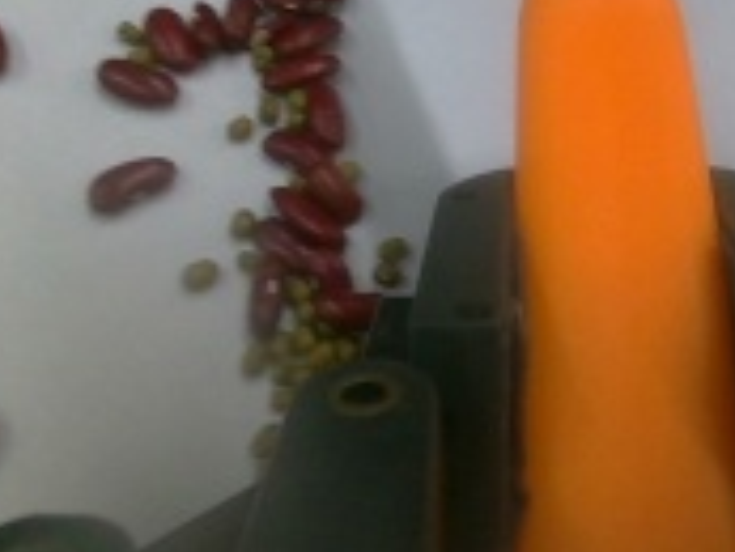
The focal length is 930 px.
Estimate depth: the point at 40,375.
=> 15.6 centimetres
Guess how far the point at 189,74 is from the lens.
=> 18.7 centimetres
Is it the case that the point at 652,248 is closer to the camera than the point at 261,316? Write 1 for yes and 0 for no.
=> 1
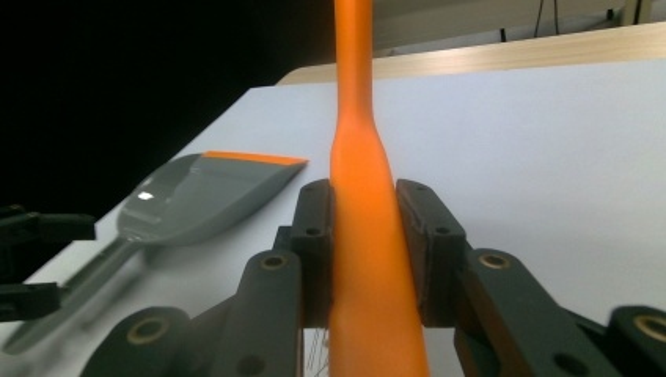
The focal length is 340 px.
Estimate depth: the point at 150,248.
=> 33.2 centimetres
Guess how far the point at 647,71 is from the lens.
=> 24.4 centimetres
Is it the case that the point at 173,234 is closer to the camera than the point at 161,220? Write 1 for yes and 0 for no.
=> 1
